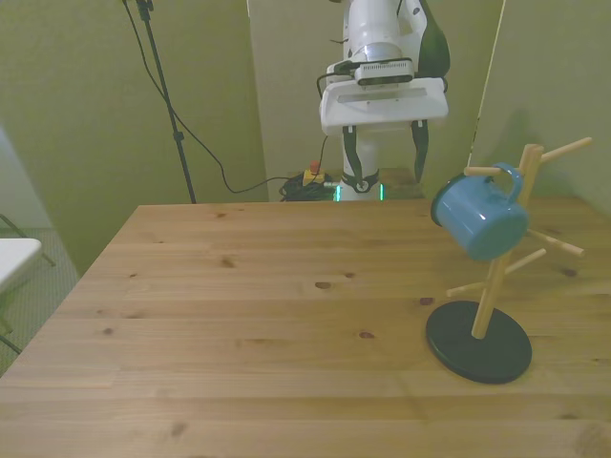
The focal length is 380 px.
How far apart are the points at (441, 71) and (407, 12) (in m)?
0.16
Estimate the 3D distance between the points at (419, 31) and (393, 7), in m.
0.10
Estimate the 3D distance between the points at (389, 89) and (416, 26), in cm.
21.4
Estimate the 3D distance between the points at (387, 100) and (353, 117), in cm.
5.9
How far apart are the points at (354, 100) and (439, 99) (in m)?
0.13
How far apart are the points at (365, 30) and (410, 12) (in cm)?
18.8
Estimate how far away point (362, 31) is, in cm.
61.4
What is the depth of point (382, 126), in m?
0.61
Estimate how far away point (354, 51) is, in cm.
62.3
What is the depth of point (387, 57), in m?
0.58
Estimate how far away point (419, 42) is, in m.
0.67
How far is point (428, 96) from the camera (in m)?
0.58
